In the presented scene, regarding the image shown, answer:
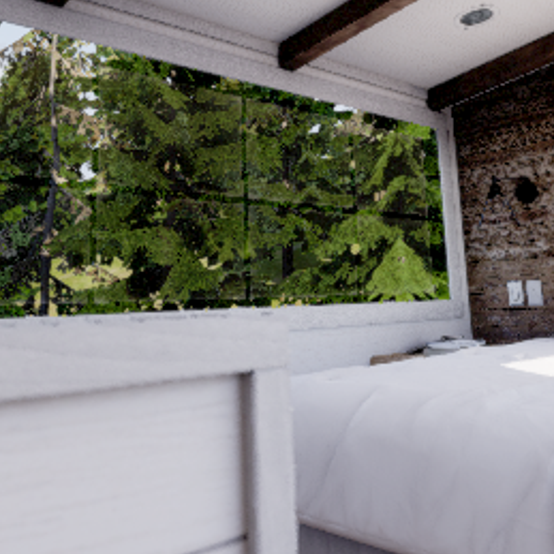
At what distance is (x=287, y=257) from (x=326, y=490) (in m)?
34.4

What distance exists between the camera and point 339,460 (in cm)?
155

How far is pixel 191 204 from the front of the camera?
43.0 ft

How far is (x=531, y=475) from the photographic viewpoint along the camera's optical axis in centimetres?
123

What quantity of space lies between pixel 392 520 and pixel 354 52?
2.38m

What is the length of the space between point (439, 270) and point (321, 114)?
2364 cm

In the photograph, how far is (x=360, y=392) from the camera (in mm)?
1676

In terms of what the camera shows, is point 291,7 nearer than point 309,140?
Yes

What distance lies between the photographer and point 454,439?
1373mm

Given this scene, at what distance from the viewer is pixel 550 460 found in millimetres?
1211

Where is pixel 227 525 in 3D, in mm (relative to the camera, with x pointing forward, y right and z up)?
(527, -34, -171)

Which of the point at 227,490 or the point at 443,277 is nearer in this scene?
the point at 227,490

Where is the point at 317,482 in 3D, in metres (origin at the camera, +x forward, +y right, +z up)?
(1.59, 0.09, -0.43)

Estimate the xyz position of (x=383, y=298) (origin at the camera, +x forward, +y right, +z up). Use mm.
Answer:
(11628, 1814, -274)

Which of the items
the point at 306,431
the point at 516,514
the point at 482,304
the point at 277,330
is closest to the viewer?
the point at 277,330

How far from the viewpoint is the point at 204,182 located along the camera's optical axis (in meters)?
14.8

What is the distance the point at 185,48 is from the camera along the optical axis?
2.67m

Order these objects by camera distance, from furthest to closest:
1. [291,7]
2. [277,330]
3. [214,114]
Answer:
[214,114], [291,7], [277,330]

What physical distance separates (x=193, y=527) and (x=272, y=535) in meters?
0.06

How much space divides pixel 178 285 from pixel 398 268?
403cm

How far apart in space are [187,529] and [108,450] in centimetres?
9

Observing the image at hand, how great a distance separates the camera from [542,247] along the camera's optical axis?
3.59 m
